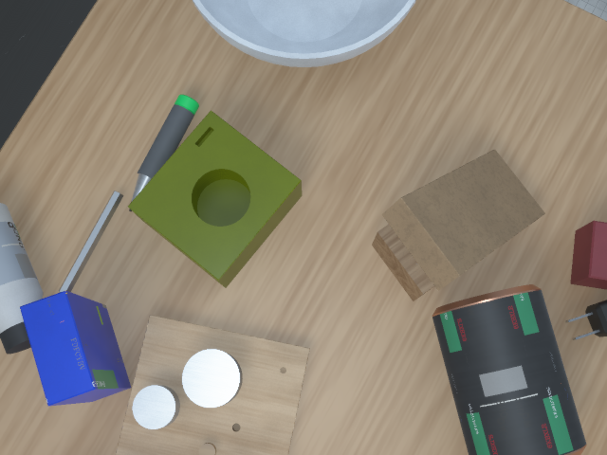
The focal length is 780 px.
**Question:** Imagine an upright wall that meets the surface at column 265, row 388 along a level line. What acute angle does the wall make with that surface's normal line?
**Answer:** 0°.

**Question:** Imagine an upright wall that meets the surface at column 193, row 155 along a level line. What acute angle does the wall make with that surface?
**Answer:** 90°.

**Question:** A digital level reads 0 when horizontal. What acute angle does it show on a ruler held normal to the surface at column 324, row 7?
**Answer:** 90°.

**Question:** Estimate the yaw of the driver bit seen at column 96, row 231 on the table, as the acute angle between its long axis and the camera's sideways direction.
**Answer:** 64°.

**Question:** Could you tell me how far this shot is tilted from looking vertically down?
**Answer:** 11°.

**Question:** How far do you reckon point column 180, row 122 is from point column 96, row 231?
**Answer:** 4 inches.

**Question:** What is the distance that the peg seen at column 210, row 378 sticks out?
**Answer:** 1 inch.

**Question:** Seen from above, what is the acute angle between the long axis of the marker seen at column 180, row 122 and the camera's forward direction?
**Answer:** 28°.

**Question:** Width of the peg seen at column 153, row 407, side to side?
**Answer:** 1 inch.

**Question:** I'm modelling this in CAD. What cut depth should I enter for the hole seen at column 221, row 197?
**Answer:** 1 inch.

